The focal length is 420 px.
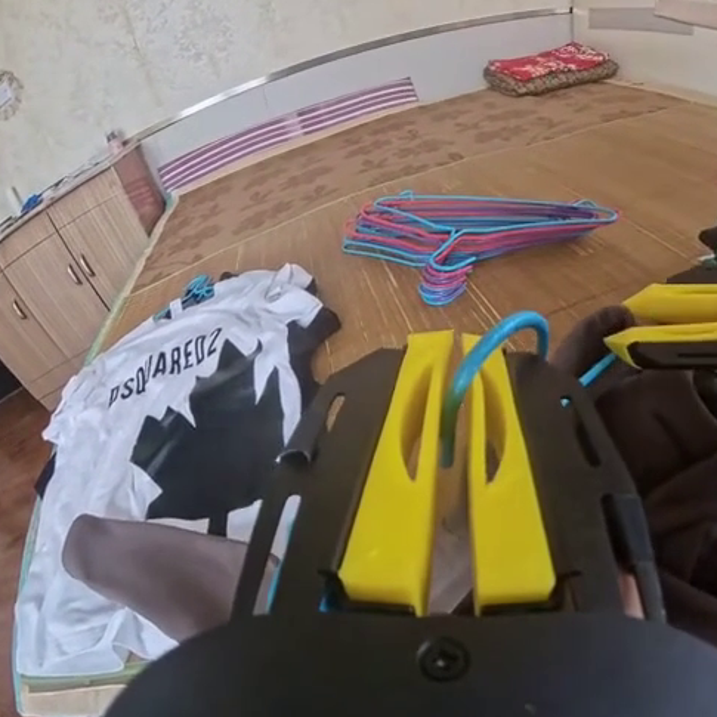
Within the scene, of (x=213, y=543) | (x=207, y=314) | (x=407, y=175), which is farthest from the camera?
(x=407, y=175)

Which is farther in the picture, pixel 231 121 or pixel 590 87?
pixel 231 121

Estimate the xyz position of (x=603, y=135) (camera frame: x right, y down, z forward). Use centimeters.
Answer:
(78.7, -75.2, 109.4)

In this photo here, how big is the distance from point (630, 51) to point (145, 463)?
2.603 metres

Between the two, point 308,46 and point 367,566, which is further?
point 308,46

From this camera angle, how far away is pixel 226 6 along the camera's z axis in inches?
63.87

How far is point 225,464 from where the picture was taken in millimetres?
600

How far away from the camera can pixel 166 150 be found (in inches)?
79.08

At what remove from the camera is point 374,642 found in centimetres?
5.2

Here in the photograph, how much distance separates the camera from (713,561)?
0.232 meters

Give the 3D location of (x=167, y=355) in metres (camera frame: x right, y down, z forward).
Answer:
(-0.405, -0.002, 0.852)

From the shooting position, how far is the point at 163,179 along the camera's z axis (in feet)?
6.808

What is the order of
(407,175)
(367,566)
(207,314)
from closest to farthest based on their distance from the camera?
(367,566), (207,314), (407,175)

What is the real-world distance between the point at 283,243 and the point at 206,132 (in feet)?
4.443

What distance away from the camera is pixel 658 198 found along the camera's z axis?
73.7 cm

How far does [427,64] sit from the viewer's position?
6.301ft

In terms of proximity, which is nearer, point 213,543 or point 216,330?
point 213,543

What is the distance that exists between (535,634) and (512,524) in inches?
0.92

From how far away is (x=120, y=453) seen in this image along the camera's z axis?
70.0 cm

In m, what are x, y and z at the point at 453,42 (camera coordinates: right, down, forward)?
(0.433, -1.744, 1.856)

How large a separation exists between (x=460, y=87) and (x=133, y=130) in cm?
182.6

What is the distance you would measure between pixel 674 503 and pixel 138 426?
81.6 cm

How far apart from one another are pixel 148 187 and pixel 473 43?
1925 millimetres
